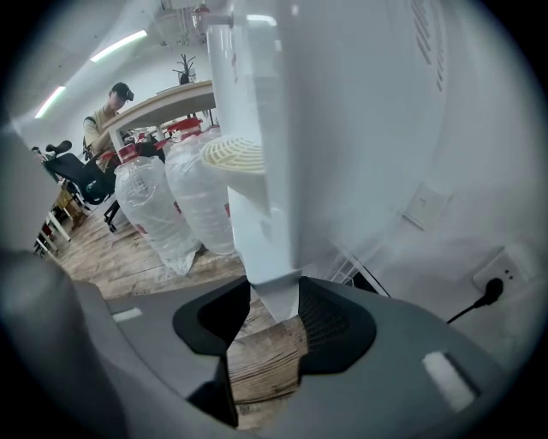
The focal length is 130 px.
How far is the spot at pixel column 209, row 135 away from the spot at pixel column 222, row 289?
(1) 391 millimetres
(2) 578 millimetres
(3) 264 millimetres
(1)

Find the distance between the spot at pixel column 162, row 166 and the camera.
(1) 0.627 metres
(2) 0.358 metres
(2)

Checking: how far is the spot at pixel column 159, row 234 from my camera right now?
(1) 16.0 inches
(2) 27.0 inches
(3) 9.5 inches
(1)

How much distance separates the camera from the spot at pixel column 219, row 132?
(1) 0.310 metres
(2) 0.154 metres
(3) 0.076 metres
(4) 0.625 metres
(1)

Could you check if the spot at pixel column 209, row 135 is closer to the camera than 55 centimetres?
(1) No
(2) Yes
(2)

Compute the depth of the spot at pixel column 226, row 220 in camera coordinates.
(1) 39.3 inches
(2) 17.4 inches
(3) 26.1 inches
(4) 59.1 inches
(2)

